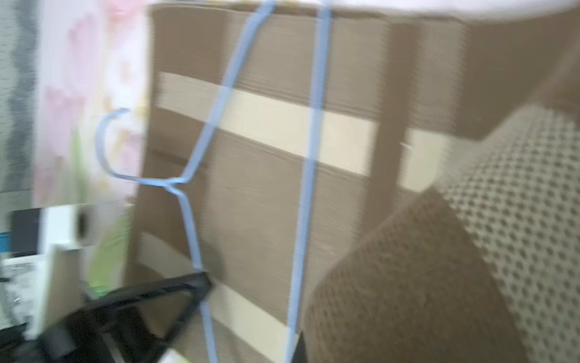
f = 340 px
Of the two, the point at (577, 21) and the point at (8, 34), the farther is the point at (8, 34).
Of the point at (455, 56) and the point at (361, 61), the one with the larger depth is the point at (361, 61).
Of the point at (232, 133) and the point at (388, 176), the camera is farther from the point at (232, 133).
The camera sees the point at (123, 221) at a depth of 413 mm.
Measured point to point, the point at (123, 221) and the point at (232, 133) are 214 mm apart.
